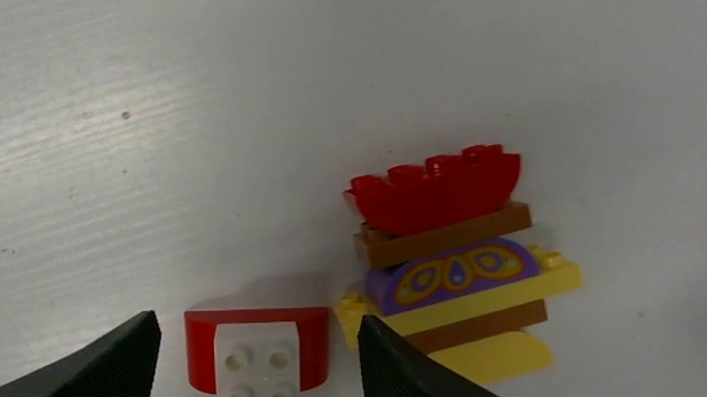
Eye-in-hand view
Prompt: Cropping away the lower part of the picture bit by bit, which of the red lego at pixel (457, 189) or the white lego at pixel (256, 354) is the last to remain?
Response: The red lego

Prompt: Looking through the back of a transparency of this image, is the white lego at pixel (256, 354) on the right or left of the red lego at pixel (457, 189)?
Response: Right

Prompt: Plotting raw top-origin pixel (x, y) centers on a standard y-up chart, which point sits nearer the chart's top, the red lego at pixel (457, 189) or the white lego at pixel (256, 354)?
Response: The white lego

